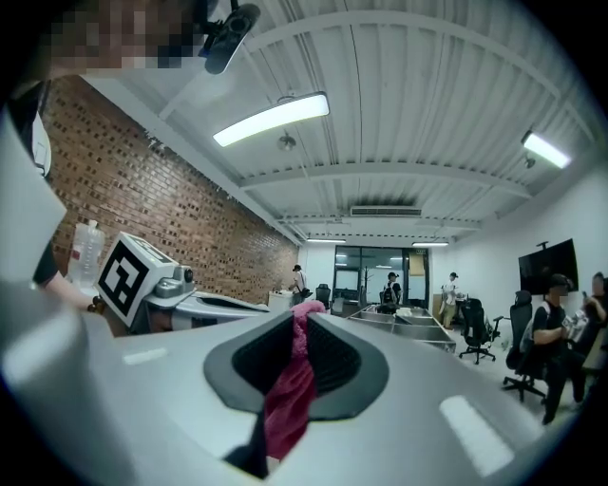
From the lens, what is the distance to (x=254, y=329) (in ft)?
0.225

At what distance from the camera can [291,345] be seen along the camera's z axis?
0.089 meters

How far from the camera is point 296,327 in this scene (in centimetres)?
9.5

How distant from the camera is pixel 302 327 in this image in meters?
0.095

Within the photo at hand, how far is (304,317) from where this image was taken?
0.098 m

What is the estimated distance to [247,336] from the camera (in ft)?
0.205

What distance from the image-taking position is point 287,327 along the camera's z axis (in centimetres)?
8.7

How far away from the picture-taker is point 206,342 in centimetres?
5.2
